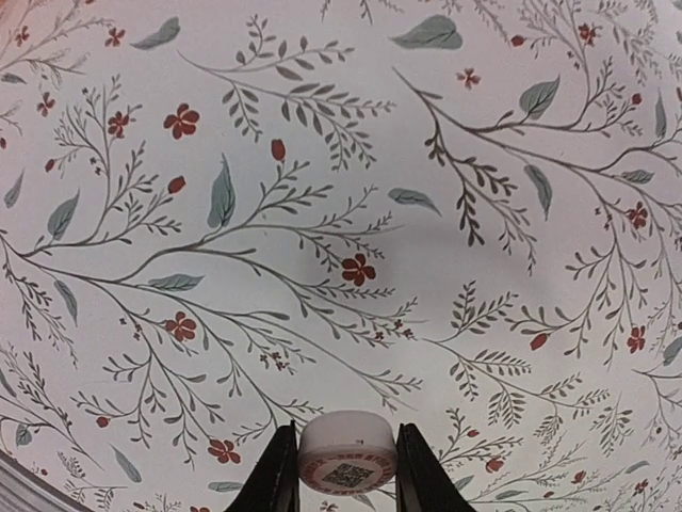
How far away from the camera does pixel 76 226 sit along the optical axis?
15.1cm

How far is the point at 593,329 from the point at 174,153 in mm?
234

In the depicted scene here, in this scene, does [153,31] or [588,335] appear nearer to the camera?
[153,31]

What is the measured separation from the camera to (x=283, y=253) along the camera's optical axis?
0.156 metres

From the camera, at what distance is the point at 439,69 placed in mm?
147

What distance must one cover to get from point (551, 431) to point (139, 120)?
280mm

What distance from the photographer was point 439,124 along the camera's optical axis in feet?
0.494

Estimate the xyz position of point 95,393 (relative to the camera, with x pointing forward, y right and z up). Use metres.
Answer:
(0.164, -0.141, -0.079)

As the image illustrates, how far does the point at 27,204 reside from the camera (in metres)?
0.148

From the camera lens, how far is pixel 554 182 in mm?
155

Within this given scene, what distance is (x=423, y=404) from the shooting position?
0.551 feet

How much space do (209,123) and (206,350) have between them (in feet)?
0.345

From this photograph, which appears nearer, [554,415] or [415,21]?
[415,21]

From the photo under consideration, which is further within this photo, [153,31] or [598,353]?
[598,353]

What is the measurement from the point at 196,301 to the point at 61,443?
0.160 m

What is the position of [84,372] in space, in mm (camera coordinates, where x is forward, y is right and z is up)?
(162, -146, -67)

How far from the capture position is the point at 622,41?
14.5cm
